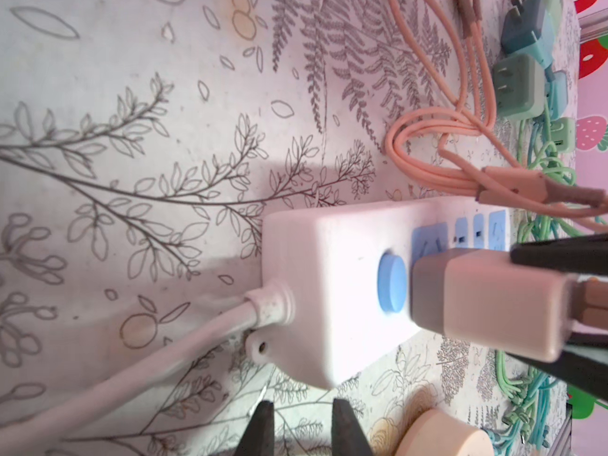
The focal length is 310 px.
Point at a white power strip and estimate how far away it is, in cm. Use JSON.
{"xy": [325, 249], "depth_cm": 9.0}
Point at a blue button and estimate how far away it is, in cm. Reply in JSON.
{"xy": [391, 270], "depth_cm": 10.7}
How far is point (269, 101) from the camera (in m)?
0.11
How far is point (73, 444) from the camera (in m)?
0.07
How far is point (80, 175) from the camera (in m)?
0.07
